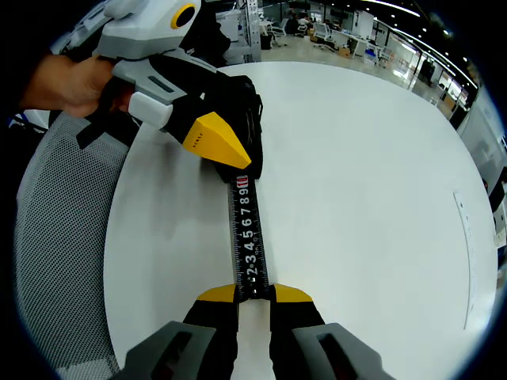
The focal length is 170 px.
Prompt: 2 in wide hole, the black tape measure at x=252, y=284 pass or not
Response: Yes.

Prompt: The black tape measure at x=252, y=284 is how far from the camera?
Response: 4.1 in.

